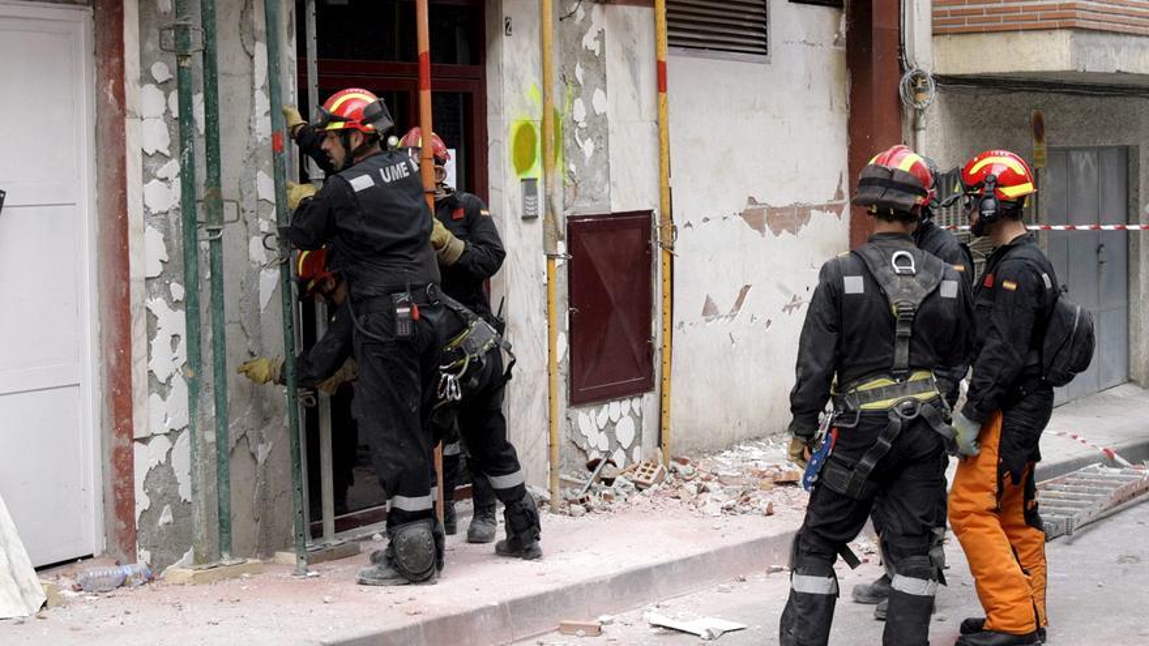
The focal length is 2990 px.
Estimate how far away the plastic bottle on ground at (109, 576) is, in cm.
1320.0
